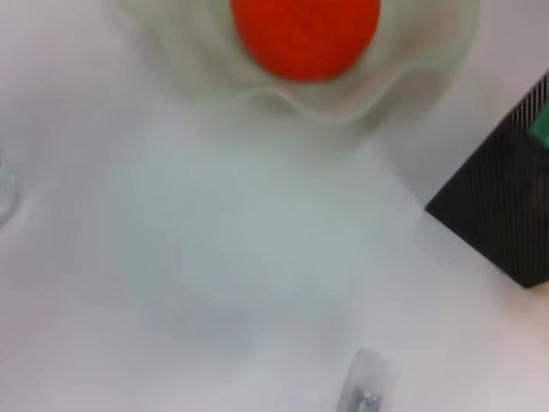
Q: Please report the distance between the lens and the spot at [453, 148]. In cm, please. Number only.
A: 31.8
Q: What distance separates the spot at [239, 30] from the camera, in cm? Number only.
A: 30.4
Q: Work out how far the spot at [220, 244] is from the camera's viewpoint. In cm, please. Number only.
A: 29.7
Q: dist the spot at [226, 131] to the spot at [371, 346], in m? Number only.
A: 0.152
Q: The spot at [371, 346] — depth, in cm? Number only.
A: 27.8
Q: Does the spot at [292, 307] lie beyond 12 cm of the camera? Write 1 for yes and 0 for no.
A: 1
